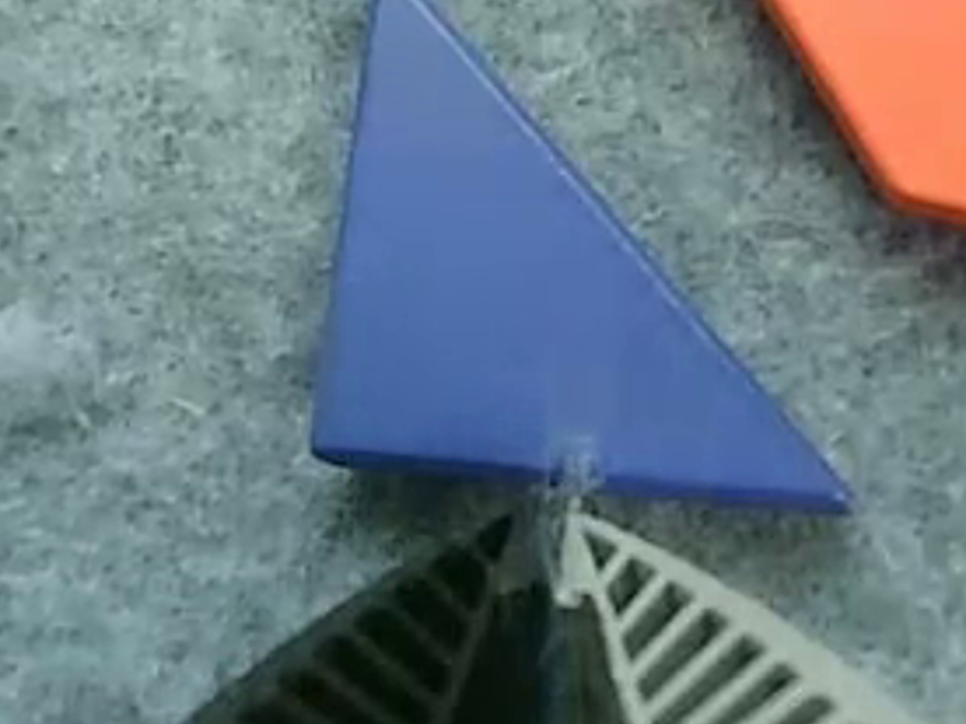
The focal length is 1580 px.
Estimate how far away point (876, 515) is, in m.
0.14
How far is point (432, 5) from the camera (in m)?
0.14
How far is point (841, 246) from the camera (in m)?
0.14
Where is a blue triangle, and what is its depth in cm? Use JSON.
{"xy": [509, 341], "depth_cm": 13.3}
